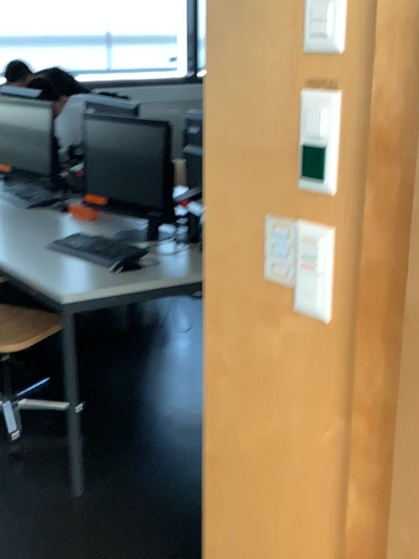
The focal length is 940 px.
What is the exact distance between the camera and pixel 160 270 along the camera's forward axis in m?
3.36

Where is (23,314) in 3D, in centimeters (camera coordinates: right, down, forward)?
(-71, 13, 362)

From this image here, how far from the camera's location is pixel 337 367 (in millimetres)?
1441

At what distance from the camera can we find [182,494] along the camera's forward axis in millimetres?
3285

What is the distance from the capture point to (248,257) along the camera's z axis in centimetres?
159

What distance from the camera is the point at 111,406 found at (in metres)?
4.10

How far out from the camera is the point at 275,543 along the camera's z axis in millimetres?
1618

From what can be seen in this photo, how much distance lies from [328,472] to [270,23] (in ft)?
2.29

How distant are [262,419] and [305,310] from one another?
9.6 inches

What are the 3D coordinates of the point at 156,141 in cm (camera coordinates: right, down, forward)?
(-21, -53, 367)

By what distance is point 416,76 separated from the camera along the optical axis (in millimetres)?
1161

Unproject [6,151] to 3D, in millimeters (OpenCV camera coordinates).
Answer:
(-1045, -658, 4885)

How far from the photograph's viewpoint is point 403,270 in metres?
1.22

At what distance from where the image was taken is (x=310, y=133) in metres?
1.41
